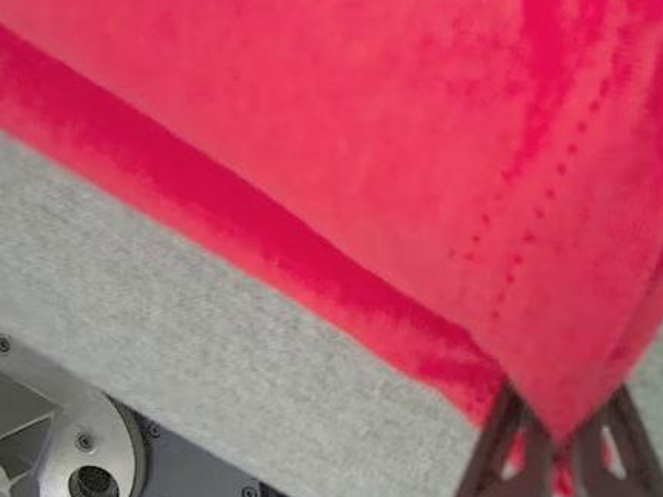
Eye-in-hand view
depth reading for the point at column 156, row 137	143 millimeters
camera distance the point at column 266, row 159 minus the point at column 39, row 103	-23 millimeters
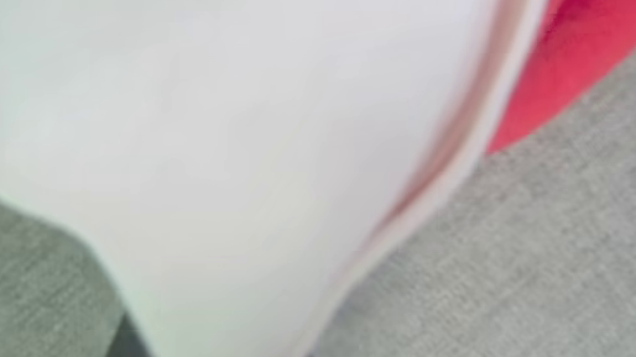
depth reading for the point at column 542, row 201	115 millimeters
